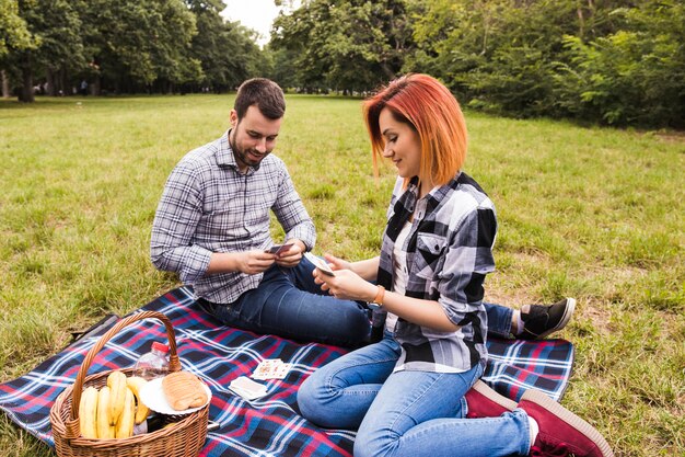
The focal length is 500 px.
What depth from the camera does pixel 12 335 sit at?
3180mm

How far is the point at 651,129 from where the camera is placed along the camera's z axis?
1150cm

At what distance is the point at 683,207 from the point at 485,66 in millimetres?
11857

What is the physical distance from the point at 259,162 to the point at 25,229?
333 centimetres

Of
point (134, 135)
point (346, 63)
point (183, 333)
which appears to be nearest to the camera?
point (183, 333)

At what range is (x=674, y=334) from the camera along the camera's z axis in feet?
10.6

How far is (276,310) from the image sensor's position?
127 inches

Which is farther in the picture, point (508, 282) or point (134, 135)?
point (134, 135)

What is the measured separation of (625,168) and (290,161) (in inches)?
211

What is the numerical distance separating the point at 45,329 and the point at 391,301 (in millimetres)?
2391

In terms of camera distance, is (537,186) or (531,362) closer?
(531,362)

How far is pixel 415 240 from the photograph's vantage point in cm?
240

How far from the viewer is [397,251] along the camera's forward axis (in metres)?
2.58

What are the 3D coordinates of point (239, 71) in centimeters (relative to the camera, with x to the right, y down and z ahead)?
(-1217, -1841, 5866)

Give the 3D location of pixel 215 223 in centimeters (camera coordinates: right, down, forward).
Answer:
(-82, -4, 321)

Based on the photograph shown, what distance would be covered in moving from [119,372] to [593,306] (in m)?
3.21

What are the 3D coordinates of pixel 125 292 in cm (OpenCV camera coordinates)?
(-168, 49, 386)

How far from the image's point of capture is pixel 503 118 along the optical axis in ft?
49.1

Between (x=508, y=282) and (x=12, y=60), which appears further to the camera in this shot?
(x=12, y=60)

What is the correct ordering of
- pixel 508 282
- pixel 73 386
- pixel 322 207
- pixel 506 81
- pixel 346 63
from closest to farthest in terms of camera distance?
1. pixel 73 386
2. pixel 508 282
3. pixel 322 207
4. pixel 506 81
5. pixel 346 63

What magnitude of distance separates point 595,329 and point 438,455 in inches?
72.7

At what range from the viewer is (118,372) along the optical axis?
2293mm

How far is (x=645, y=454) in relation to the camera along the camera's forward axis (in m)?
2.28
